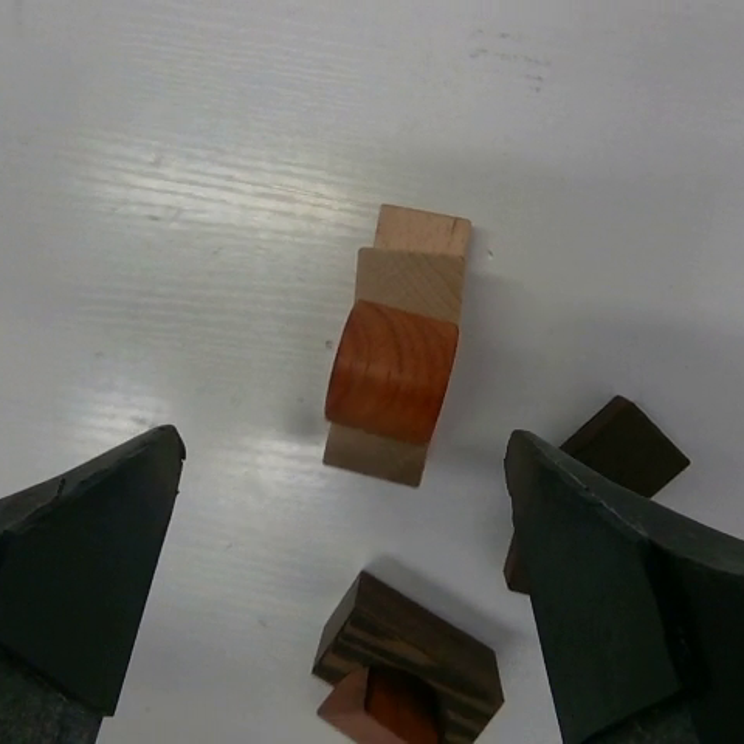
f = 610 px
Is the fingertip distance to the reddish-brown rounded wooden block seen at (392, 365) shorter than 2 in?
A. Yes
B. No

A

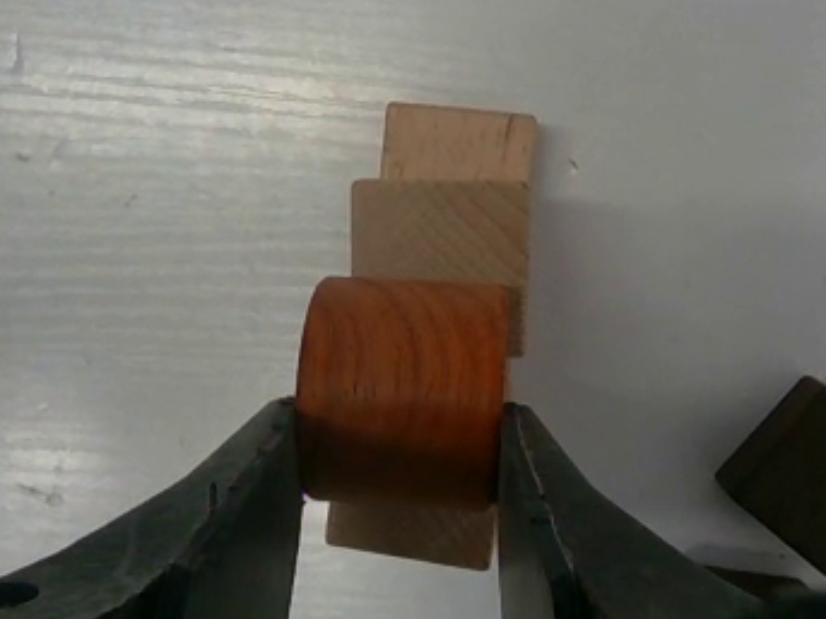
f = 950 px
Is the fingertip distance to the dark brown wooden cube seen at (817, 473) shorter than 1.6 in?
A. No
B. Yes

A

